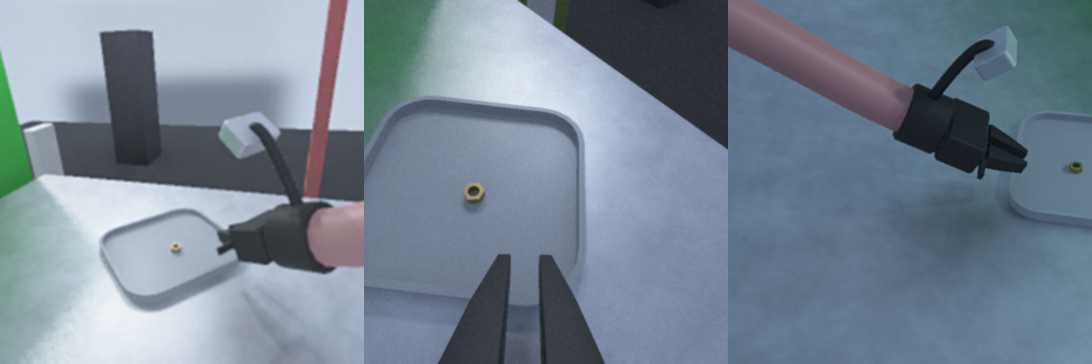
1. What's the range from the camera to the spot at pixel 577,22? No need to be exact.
around 2.14 m
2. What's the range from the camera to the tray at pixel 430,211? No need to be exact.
around 0.20 m
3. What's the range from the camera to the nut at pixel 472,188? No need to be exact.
around 0.22 m
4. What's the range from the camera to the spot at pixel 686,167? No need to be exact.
around 0.26 m
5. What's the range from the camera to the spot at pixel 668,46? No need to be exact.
around 2.07 m
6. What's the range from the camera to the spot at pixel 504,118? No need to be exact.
around 0.27 m
